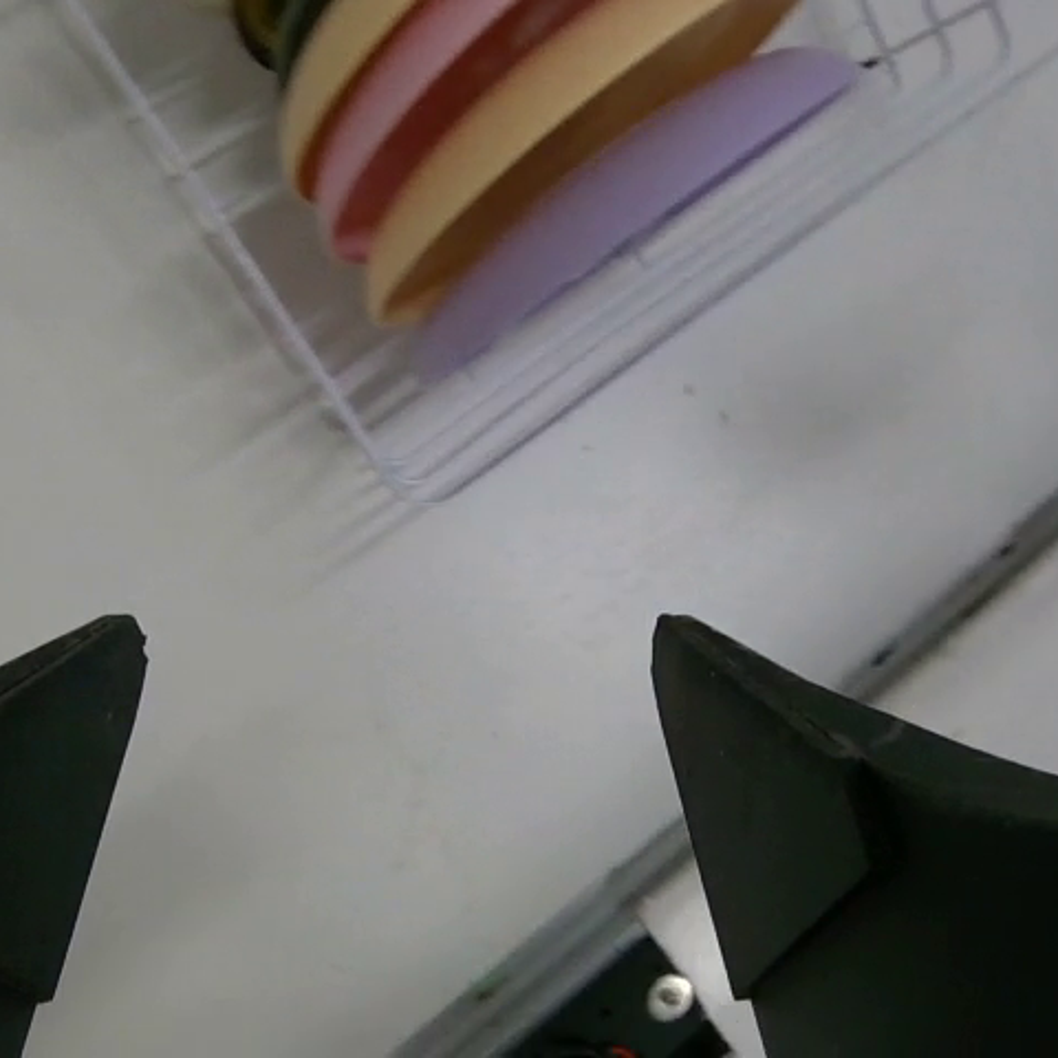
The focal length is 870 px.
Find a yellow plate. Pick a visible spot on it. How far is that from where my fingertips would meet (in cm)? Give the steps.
Where the fingertips would meet: at (391, 635), depth ~ 14.9 cm
Yellow plate: at (627, 56), depth ~ 24.3 cm
Ahead = object depth - fingertip depth = 24.3 - 14.9 = 9.4 cm
Right of the fingertips ~ 6.3 cm
Down from the fingertips ~ -15.4 cm
Distance = sqrt(ahead**2 + right**2 + down**2) = sqrt(9.4**2 + 6.3**2 + (-15.4)**2) = 19.1 cm
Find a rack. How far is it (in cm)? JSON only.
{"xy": [940, 56], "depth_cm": 50.8}
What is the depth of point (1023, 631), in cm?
56.7
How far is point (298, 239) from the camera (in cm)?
41.8
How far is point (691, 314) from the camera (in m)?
0.475
